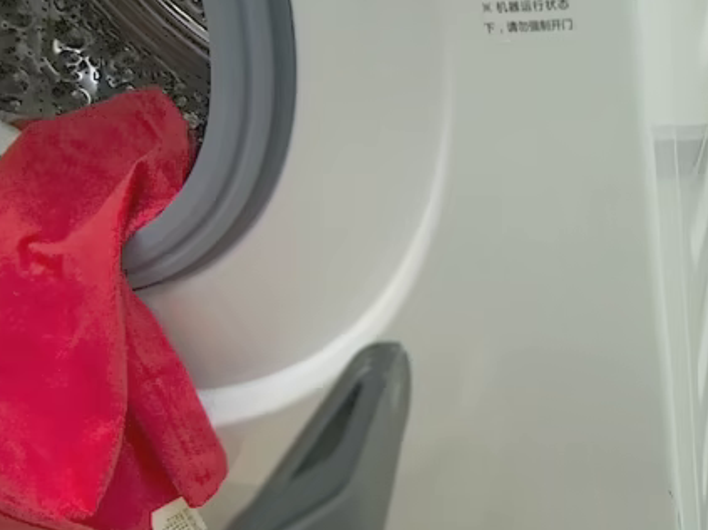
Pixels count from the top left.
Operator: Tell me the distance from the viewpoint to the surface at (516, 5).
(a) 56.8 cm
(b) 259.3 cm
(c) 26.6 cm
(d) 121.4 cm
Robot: (c)
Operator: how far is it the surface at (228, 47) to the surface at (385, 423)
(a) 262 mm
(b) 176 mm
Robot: (a)
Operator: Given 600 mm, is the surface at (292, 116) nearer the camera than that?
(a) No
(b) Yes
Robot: (b)
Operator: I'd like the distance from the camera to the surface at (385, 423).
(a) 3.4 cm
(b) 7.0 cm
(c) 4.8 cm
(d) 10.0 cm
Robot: (d)
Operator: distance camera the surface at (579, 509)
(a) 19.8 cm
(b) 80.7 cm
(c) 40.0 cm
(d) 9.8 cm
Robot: (c)
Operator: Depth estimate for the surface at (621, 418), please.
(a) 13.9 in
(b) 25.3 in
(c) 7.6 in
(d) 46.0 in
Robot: (a)
